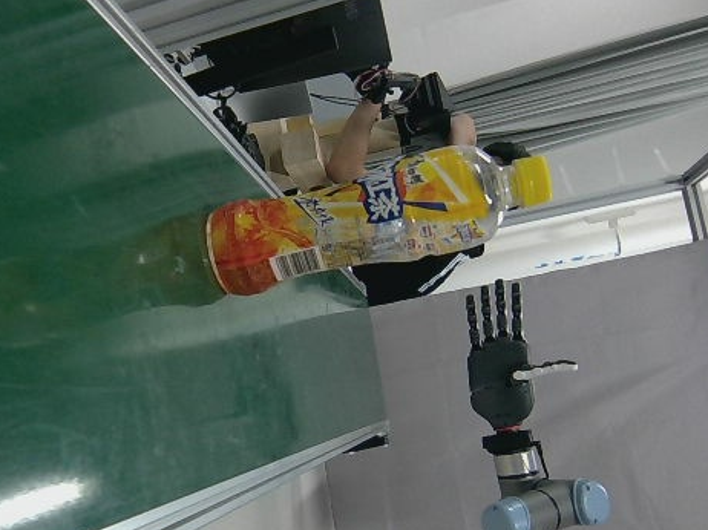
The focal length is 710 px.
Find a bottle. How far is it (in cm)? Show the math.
Location: (437, 201)
Edge pixels: (370, 172), (389, 260)
Apparent size = sqrt((389 - 370)**2 + (260 - 172)**2) = 90 px
Real size ~ 6.3 cm
Depth = focal length * real size / apparent size = 710 * 6.3 / 90 = 49.7 cm
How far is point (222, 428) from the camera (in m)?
0.440
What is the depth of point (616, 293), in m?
1.578
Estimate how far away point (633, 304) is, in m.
1.564
